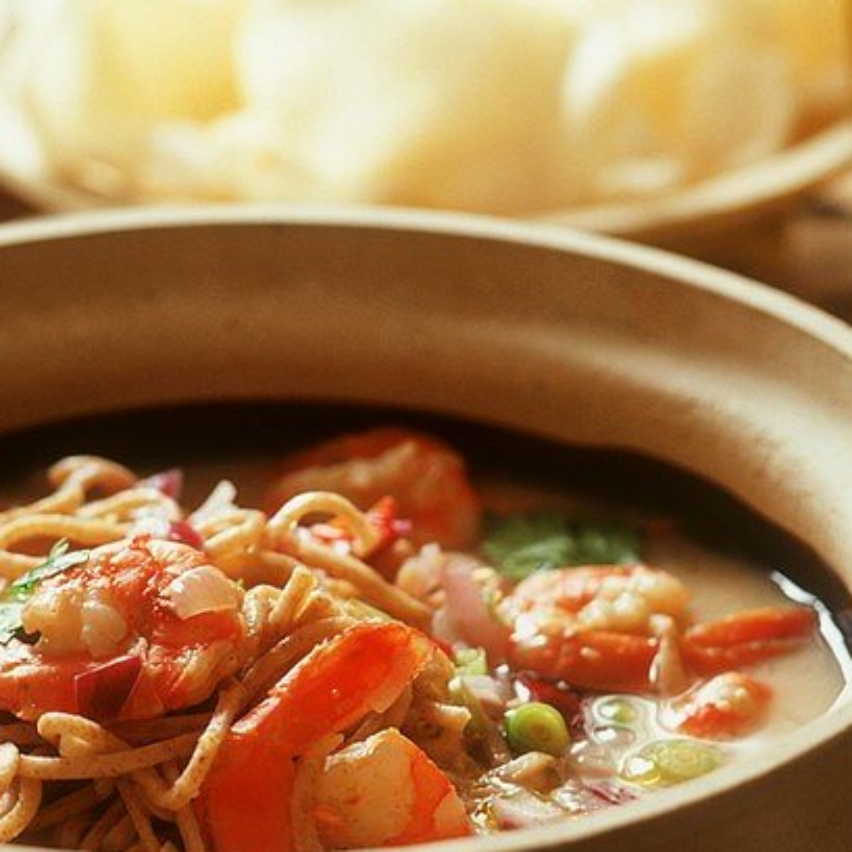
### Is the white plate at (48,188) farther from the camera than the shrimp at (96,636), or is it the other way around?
The white plate.

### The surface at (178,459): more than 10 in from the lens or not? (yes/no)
Yes.

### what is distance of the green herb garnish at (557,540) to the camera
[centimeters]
Approx. 60.3 cm.

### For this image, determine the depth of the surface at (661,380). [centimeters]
Approx. 60.1 cm.

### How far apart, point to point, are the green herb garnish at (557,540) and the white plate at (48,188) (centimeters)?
Approx. 15.9 cm.

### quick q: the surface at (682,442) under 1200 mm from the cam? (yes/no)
Yes.

